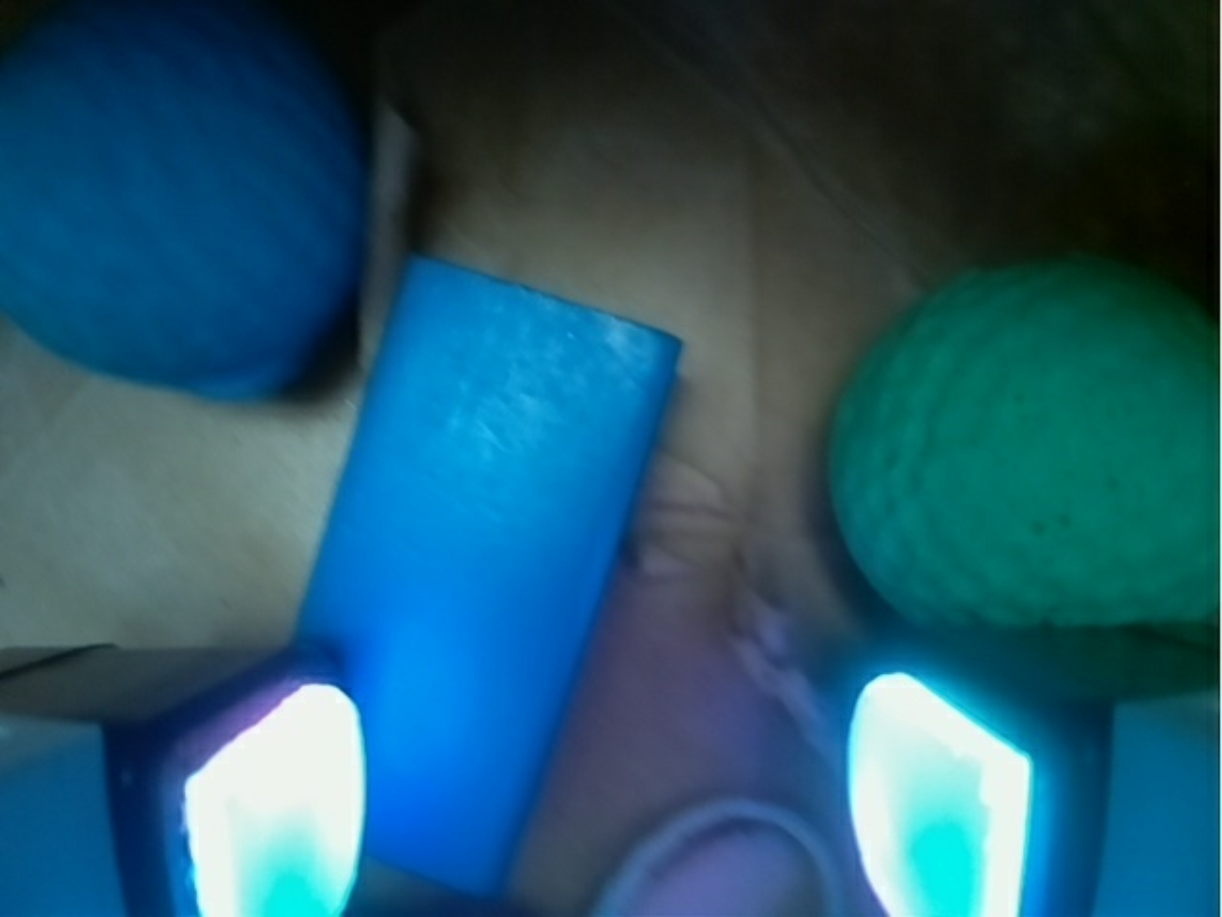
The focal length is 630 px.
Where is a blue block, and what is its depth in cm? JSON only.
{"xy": [487, 575], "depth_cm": 8.8}
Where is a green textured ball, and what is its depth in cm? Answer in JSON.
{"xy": [1032, 449], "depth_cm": 7.8}
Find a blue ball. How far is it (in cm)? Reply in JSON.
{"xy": [174, 191], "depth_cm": 7.7}
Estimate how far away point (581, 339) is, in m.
0.087
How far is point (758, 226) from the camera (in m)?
0.111
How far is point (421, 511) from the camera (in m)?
0.089
